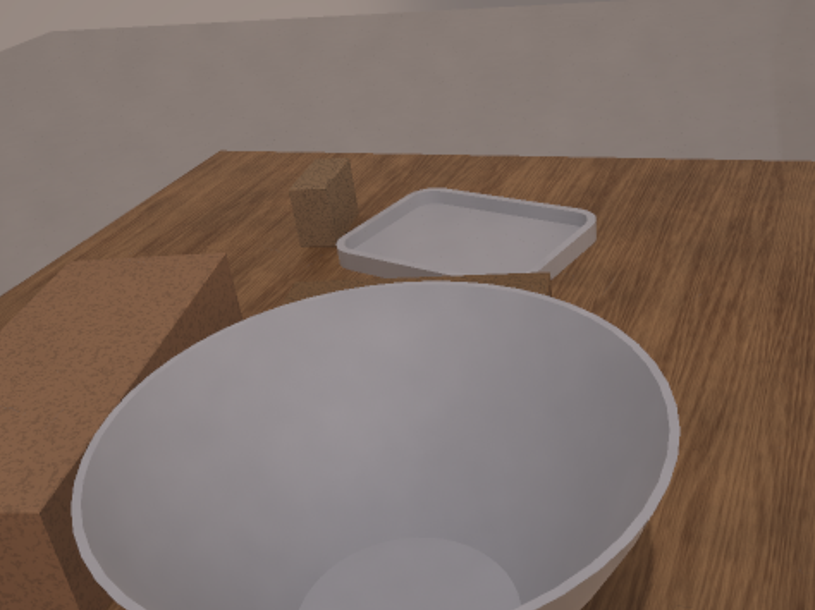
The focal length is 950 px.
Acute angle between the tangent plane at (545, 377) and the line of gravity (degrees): 28
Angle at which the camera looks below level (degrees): 28
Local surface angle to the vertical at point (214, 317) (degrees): 0
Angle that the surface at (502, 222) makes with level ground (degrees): 2
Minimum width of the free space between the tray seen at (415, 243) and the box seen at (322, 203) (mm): 13
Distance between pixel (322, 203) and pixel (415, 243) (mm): 77
